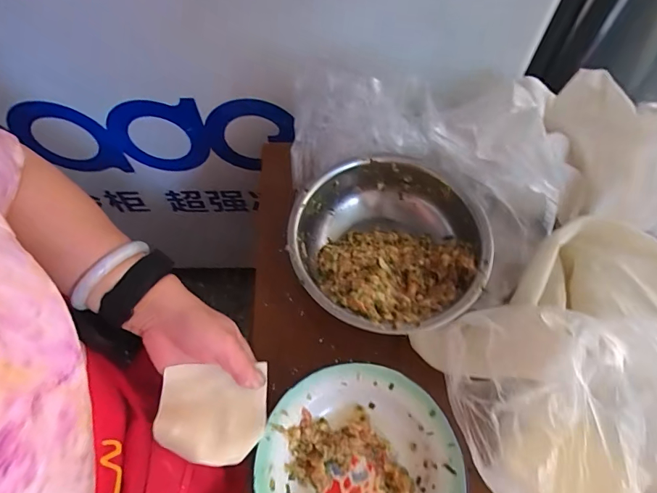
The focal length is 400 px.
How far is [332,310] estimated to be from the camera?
0.374m

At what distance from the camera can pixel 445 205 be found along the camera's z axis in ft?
1.509

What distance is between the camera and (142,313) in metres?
0.337

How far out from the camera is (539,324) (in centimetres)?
34.2

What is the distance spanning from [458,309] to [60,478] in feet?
1.034

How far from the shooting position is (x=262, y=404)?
357mm

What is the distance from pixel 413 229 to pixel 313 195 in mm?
126

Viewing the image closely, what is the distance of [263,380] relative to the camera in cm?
35.9

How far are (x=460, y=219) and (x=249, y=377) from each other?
0.278m

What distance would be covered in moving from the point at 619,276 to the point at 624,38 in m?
0.648

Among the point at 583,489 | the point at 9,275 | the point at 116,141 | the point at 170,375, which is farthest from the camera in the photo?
the point at 116,141

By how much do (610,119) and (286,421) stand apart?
482 mm

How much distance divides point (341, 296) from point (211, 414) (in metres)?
0.155

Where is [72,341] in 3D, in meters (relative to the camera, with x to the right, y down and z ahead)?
(-0.151, 0.056, 0.238)

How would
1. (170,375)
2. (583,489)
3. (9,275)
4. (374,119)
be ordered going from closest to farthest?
1. (9,275)
2. (583,489)
3. (170,375)
4. (374,119)

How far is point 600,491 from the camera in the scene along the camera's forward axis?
289 millimetres

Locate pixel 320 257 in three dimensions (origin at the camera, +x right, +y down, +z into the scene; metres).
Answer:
(-0.009, 0.012, 0.457)

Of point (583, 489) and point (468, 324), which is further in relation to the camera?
point (468, 324)

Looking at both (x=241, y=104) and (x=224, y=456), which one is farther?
(x=241, y=104)

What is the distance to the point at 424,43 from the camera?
0.501m

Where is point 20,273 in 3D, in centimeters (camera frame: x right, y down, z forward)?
(-17.0, 1.5, 22.4)

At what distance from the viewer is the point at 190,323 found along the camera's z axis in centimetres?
33.5

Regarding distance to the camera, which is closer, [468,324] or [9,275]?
[9,275]
